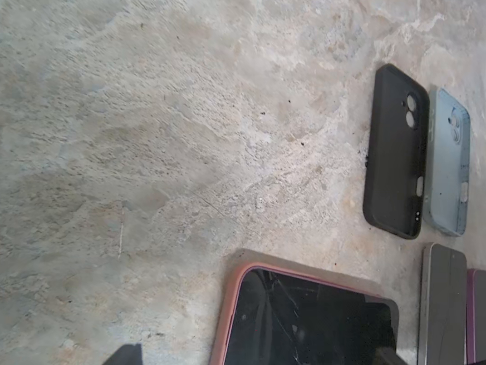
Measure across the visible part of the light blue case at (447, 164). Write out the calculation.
True size ~ 15.3 cm
Edges: (444, 233), (451, 95)
Apparent size = sqrt((451 - 444)**2 + (233 - 95)**2) = 138 px
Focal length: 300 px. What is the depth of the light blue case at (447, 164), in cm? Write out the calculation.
Distance from the camera = focal length * true size / apparent size = 300 * 15.3 / 138 = 33.3 cm
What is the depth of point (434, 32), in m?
0.374
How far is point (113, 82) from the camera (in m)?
0.164
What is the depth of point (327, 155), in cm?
24.6
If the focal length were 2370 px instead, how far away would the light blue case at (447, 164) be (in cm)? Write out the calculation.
Distance from the camera = focal length * true size / apparent size = 2370 * 15.3 / 138 = 262.8 cm
